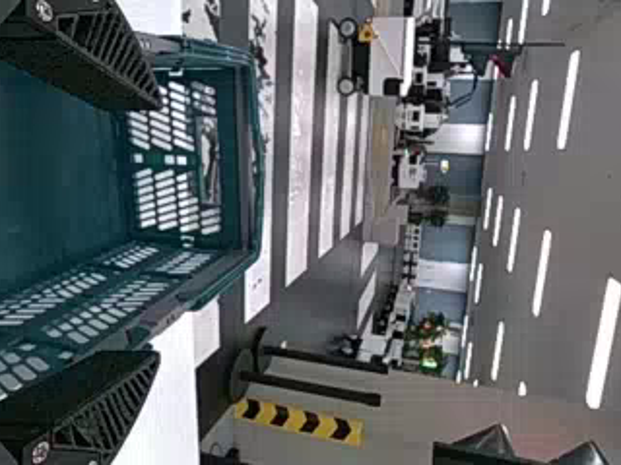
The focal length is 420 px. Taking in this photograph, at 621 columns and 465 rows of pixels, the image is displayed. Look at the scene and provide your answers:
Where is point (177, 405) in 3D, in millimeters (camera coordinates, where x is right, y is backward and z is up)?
(-192, -610, -251)

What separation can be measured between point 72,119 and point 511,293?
8.57 m

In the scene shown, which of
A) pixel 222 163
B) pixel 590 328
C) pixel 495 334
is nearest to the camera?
pixel 222 163

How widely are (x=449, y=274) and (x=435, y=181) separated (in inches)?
120.35

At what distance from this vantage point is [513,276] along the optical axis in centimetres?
776.9

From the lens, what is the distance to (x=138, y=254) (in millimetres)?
429

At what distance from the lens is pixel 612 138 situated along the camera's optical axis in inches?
157.55

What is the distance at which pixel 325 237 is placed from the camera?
4394 millimetres

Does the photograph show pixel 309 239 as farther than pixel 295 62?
Yes

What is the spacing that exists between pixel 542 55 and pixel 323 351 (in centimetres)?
640.8

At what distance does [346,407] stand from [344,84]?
3.04 meters

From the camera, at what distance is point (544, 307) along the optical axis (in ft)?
18.60

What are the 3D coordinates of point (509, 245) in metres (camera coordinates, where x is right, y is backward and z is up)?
(4.044, -8.453, -0.256)

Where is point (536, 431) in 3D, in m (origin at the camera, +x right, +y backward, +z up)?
(1.355, -2.479, -1.194)

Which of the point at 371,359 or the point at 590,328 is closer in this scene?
the point at 590,328

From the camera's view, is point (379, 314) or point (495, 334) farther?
point (379, 314)

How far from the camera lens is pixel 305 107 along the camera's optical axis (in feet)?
11.09

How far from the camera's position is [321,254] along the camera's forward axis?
430.3 centimetres

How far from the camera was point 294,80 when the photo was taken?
3.06 metres

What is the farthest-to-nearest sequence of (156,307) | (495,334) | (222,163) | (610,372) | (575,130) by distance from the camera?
(495,334), (575,130), (610,372), (222,163), (156,307)

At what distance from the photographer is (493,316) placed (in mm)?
9046

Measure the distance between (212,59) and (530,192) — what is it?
7797 millimetres

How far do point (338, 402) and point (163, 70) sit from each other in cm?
261.1
